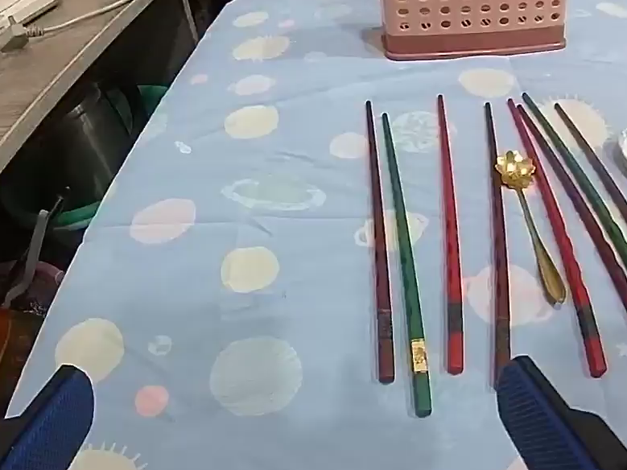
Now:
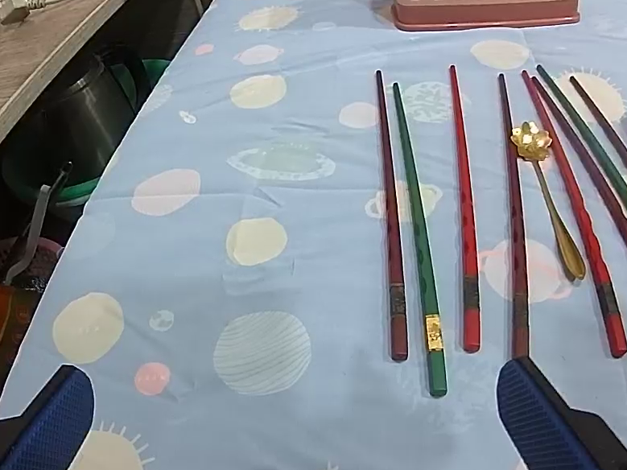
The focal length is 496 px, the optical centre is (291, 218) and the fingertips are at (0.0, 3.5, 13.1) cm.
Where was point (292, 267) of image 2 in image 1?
[284, 294]
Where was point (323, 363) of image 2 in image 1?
[314, 385]
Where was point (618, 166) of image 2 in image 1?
[600, 192]
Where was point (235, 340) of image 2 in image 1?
[230, 365]
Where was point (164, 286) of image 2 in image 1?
[162, 312]
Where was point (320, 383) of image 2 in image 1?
[311, 404]
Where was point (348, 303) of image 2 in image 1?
[337, 329]
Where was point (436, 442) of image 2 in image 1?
[421, 459]
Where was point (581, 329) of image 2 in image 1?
[561, 350]
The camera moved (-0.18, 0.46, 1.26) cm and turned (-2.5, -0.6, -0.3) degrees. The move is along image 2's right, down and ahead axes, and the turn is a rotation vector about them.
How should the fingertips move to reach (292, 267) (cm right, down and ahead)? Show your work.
Same point in image 1: (284, 294)
Lens distortion: small
With the camera's turn undone = (284, 294) rotated by (2.5, 0.6, 0.3) degrees = (289, 272)
Parallax in y = 272 - 267 = 5 px, too small to triangulate
Depth by eye ≈ 26.6 cm
Right of the camera = (x - centre x) × depth / focal length = (292 - 291) × 26.6 / 496 = 0.1 cm
Down from the camera = (y - centre y) × depth / focal length = (267 - 218) × 26.6 / 496 = 2.6 cm
Offset = (right, down, depth) - fingertips = (0.1, 2.6, 26.6) - (0.0, 3.5, 13.1) = (0.1, -0.9, 13.5) cm
Is that point where the fingertips would close? no
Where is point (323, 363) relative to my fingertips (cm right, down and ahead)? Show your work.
Same point in image 1: (314, 385)
Lens distortion: small
With the camera's turn undone = (314, 385) rotated by (2.5, 0.6, 0.3) degrees = (318, 361)
Parallax in x = 318 - 323 = -5 px, too small to triangulate
Depth by eye ≈ 22.5 cm
Right of the camera ≈ 1.5 cm
Down from the camera ≈ 6.8 cm
Offset = (right, down, depth) - fingertips = (1.5, 6.8, 22.5) - (0.0, 3.5, 13.1) = (1.5, 3.3, 9.4) cm
Is that point where the fingertips would close? no
